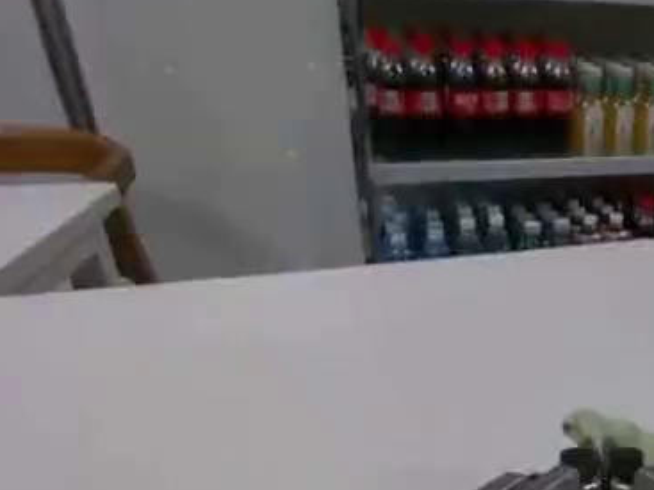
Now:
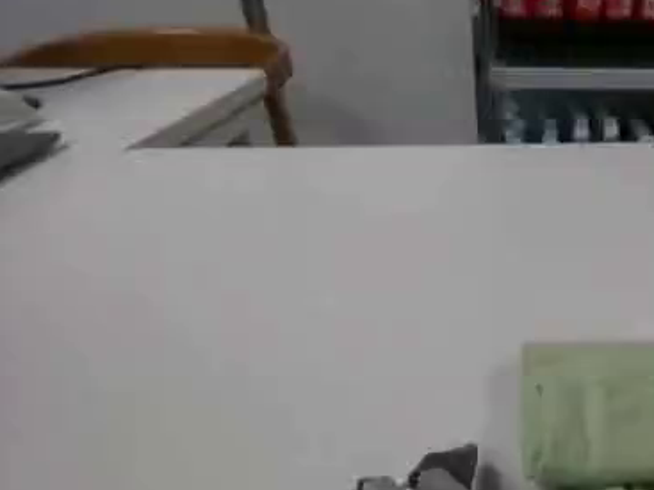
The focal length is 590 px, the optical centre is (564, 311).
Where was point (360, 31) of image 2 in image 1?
[211, 127]
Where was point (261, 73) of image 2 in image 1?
[107, 191]
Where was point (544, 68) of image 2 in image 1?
[425, 163]
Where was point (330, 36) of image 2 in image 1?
[175, 133]
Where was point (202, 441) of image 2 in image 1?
out of view
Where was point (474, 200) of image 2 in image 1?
[421, 331]
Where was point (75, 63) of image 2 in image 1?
out of view
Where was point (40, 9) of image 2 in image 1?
out of view
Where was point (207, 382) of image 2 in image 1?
out of view
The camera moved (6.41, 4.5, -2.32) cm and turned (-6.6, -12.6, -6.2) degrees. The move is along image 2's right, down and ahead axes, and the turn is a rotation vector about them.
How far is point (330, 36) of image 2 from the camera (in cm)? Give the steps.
Same point in image 1: (175, 133)
Lens distortion: small
Without the rotation = (175, 133) rotated by (6.6, 12.6, 6.2) degrees = (350, 47)
Parallax in x = 350 - 330 = 20 px
Pixels from centre = 350 - 564 = -214 px
Depth = (focal length × move right - pixels from centre × move ahead) / parallax = (590 × 6.41 - (-214) × (-2.32)) / 20 = (3781.9 - 496.48) / 20 = 3285.42 / 20 = 164.3 cm
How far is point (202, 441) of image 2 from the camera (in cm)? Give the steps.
Same point in image 1: out of view, so can't triangulate
Depth ≈ 24.1 cm
